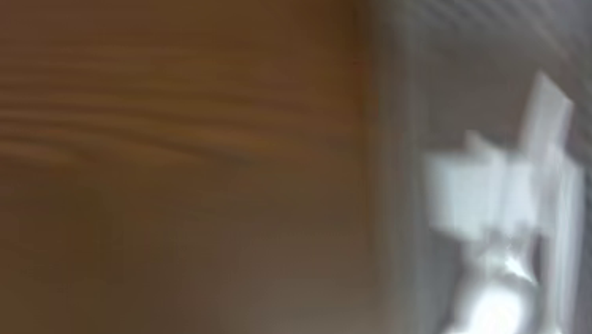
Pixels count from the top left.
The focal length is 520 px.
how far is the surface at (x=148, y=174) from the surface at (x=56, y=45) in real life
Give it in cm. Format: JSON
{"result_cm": 10.3}
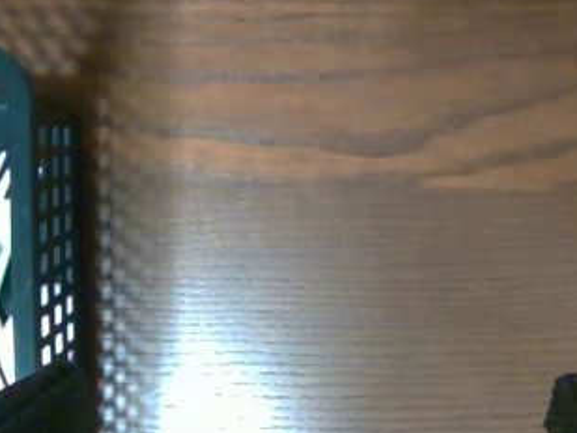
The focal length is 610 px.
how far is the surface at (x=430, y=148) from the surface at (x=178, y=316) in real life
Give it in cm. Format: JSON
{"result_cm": 14.3}
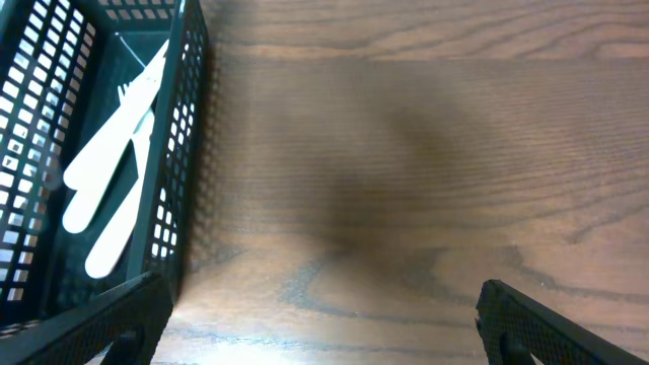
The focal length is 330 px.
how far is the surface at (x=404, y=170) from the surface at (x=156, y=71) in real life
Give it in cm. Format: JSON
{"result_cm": 23.5}
